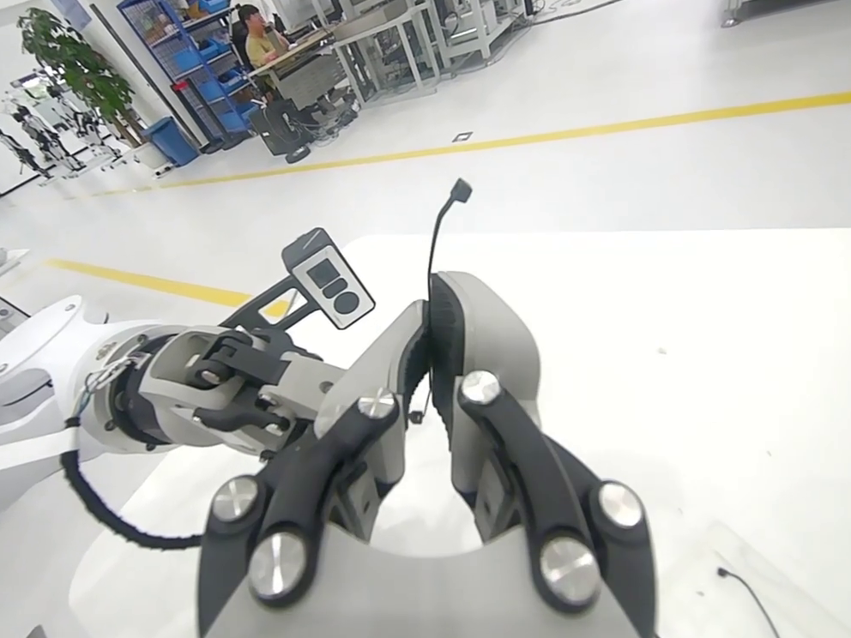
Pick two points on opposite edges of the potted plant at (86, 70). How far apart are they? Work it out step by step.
Real size ≈ 50.1 cm
Edges: (71, 88), (100, 55)
Size in pixels = √((100 − 71)² + (88 − 55)²) = 44 px
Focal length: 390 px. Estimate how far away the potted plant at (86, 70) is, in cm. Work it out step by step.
Distance = focal length × real size / size in pixels = 390 × 50.1 / 44 = 444.1 cm
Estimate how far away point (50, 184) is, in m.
5.673
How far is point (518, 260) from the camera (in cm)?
52.5
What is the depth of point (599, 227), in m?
1.524
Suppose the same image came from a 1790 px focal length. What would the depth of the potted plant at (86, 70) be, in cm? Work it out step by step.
Distance = focal length × real size / size in pixels = 1790 × 50.1 / 44 = 2038.2 cm
